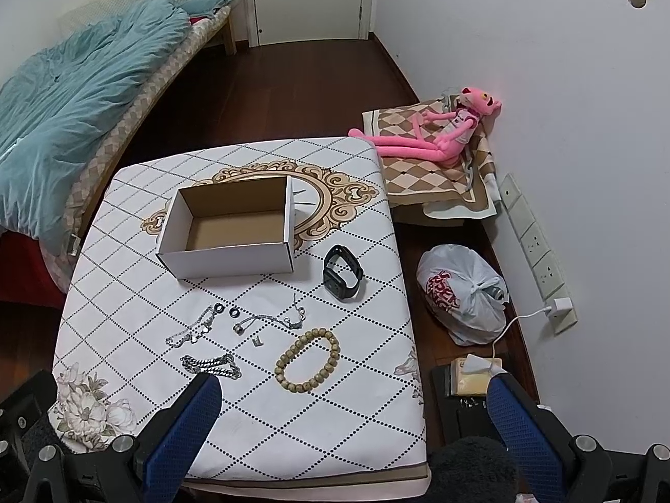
- In this picture, how far from the camera is the white plastic bag @ (466, 295)? Roughly is fine. Spell it out.
- Seven hundred twenty-nine millimetres
- What width must the gripper clear to close on the black watch @ (335, 284)? Roughly is fine. Spell it out.
- Sixty-four millimetres
- Need depth of the white cardboard box @ (227, 229) from the camera. Roughly is fine. Spell it out.
- Four hundred fifty-eight millimetres
- What's the camera depth reading for the black watch @ (335, 284)? Roughly is fine. Spell it out.
- Three hundred ninety-two millimetres
